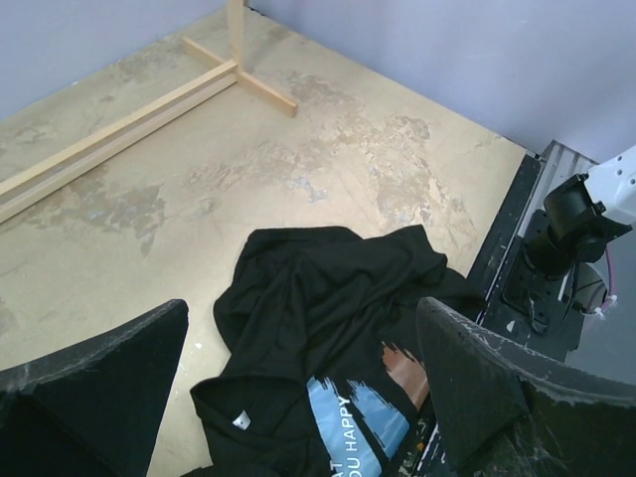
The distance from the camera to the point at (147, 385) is 4.5 inches.
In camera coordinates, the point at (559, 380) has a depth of 2.8 inches.
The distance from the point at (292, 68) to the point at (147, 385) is 29.3 inches.
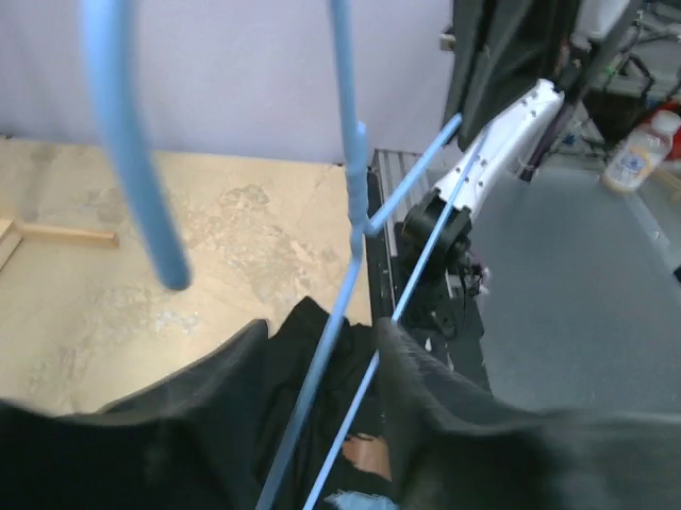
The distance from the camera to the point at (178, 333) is 21.3 inches.
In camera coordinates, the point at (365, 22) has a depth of 25.1 inches.
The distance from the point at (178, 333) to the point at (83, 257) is 7.6 inches.
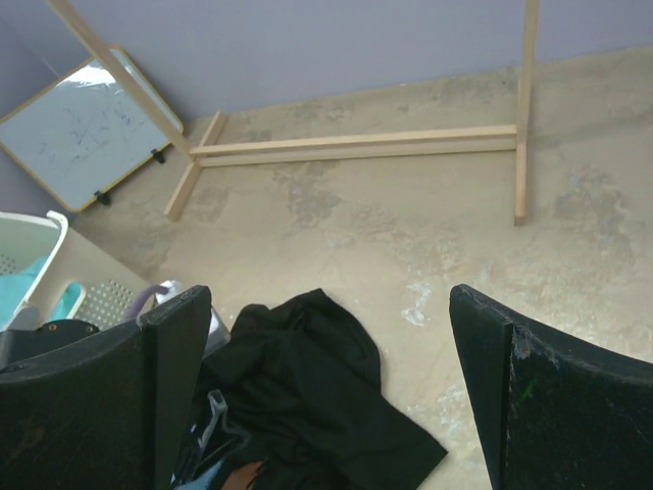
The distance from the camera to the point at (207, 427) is 13.4 inches.
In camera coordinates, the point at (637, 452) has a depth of 2.4 inches.
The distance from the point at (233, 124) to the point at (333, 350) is 22.9 inches.
